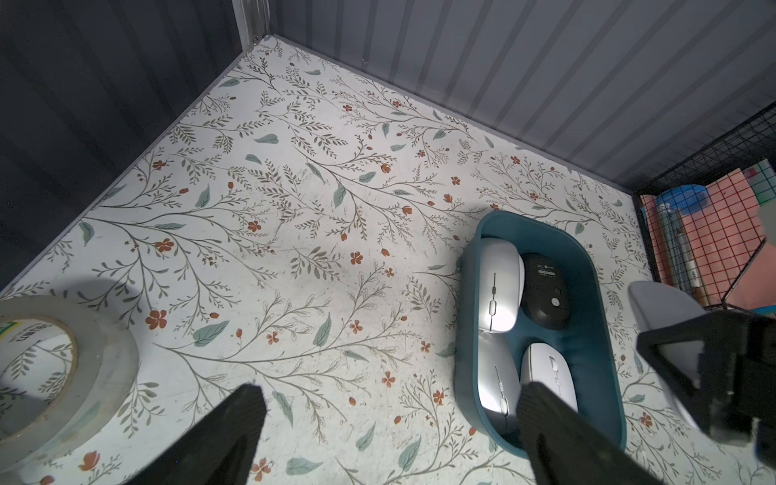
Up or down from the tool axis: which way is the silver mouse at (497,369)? down
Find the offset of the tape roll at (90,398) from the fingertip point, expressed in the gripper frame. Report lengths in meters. left 0.218 meters, down 0.098 meters, forward 0.067 meters
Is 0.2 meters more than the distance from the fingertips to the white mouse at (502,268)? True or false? false
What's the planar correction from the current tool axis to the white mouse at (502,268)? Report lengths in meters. right 0.135 meters, down 0.083 meters
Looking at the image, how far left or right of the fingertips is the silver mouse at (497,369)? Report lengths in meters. right 0.119 meters
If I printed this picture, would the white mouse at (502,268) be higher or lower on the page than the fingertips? higher
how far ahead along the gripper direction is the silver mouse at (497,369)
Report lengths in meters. around 0.143 meters
